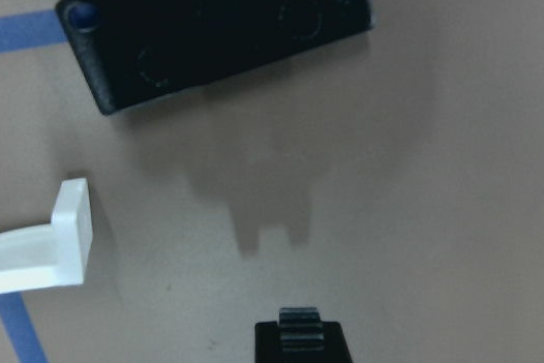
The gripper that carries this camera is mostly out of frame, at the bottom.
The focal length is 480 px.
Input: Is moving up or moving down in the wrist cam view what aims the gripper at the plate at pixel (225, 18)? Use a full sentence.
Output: To line up on the plate, the camera view shows the gripper should go up.
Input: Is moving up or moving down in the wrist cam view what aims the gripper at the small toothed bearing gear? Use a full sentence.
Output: To line up on the small toothed bearing gear, the camera view shows the gripper should go up.
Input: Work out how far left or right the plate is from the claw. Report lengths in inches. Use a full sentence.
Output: For the fingers to line up with the plate, the hand should shift 0.9 in to the left.
